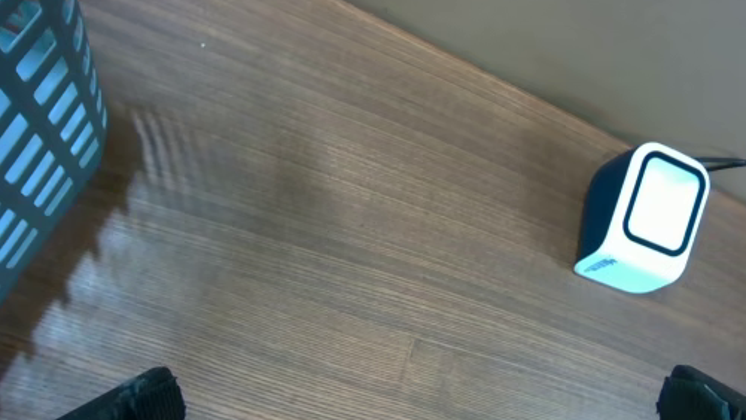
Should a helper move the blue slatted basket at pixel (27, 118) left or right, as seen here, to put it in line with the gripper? right
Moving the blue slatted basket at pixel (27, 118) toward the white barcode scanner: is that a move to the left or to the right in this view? right
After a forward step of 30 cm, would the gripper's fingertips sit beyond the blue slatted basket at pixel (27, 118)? yes
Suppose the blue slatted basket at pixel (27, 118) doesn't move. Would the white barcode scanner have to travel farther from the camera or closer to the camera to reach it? closer
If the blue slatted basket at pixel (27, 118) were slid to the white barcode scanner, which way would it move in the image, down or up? down
